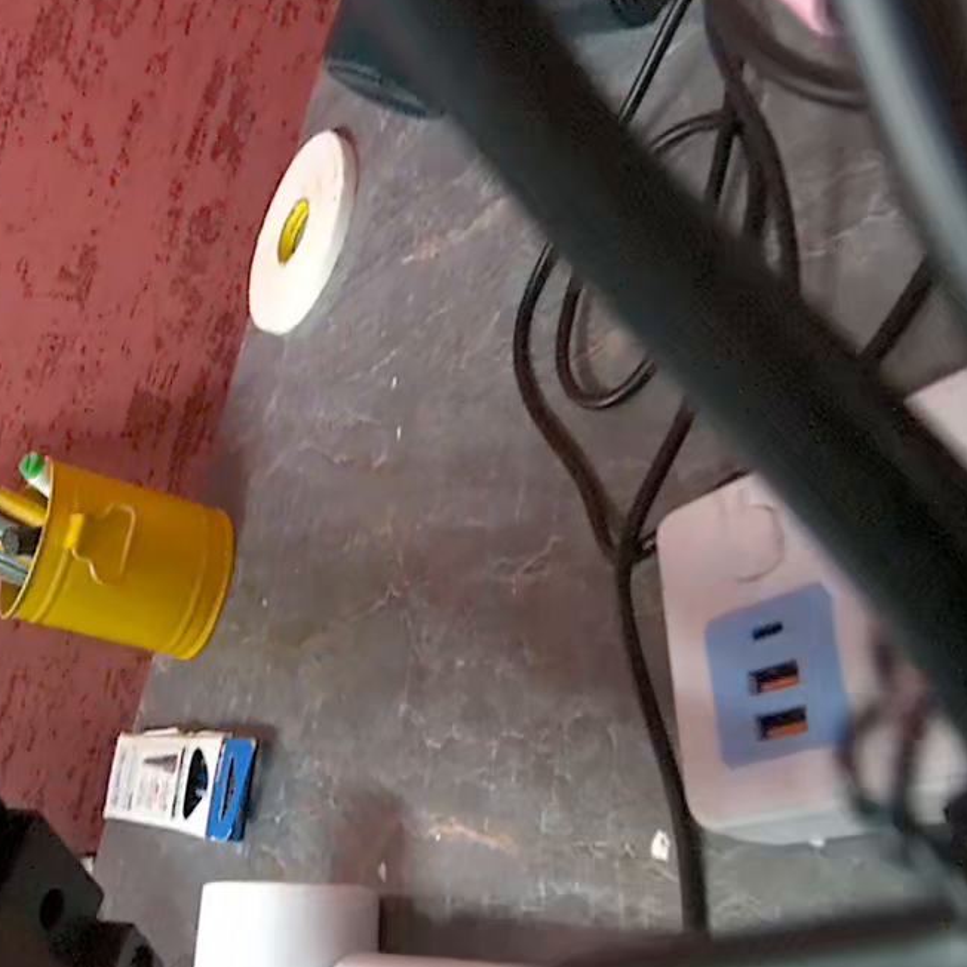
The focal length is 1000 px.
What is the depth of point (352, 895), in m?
0.38
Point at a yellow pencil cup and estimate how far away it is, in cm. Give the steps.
Pixel: (129, 574)
Endpoints: (40, 542), (226, 597)
Span in pixels = √((226 - 40)² + (597 - 542)²) = 194 px
Actual span ≈ 11.2 cm
Depth = focal length × actual span / span in pixels = 1000 × 11.2 / 194 = 57.7 cm
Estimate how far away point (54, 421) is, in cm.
71.1
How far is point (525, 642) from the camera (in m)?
0.35
